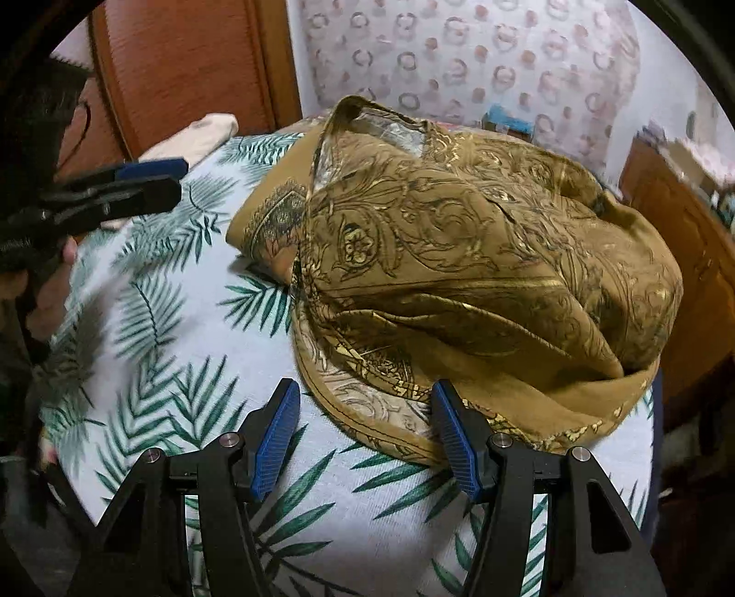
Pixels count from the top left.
Operator: the depth at the spot at <242, 290>? Roughly is fine.
Robot: 18 centimeters
Operator: Compute the depth of the spot at <340, 296> in camera coordinates. Roughly is fine.
Robot: 13 centimeters
Operator: i need the depth for the spot at <374, 462>
Roughly is fine.
Robot: 11 centimeters
Operator: ok so the spot at <400, 434> and the spot at <254, 451>, which one is further away from the camera in this shot
Robot: the spot at <400, 434>
Operator: Estimate, in the real 3D scene, the distance from the spot at <287, 295> to the spot at <400, 434>. Roughly is fine.
Robot: 11 centimeters
